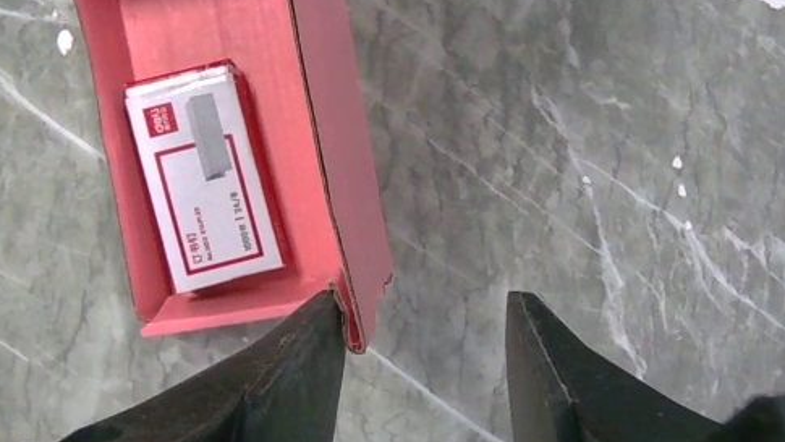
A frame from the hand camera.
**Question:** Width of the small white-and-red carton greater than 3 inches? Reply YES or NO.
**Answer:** NO

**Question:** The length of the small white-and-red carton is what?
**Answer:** 3 inches

